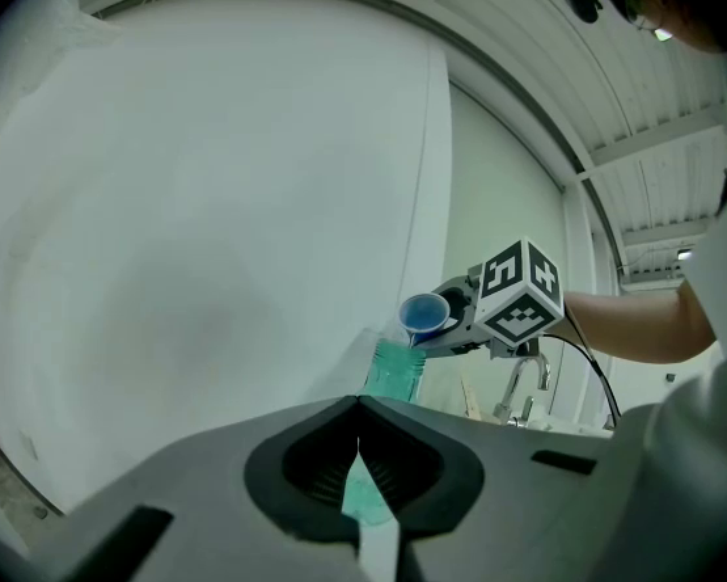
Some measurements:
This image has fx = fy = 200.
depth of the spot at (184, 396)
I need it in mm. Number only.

229

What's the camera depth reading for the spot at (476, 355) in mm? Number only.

621

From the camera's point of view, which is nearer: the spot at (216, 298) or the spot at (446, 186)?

spot at (216, 298)

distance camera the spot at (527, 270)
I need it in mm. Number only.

144

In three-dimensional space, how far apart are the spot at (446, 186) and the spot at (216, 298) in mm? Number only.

541

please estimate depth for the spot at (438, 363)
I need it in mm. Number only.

558

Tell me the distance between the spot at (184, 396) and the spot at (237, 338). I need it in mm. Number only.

144

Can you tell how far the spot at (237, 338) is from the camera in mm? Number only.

272

